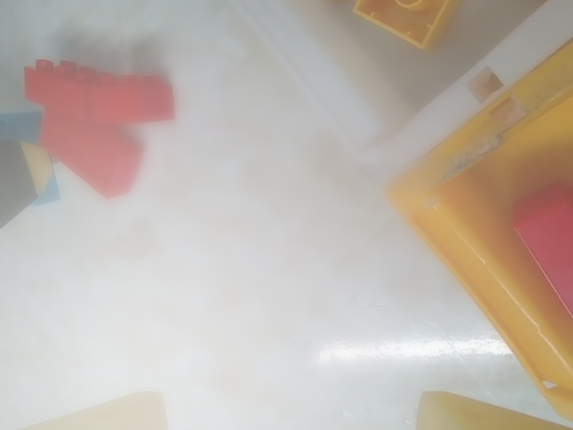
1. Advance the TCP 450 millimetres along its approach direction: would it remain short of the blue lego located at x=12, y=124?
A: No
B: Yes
A
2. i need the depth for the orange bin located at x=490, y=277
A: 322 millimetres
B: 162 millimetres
B
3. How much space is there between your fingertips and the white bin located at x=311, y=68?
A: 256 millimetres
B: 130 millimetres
B
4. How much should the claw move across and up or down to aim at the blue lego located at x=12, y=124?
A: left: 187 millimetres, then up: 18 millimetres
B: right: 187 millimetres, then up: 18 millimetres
A
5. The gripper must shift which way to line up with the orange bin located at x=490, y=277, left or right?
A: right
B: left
A
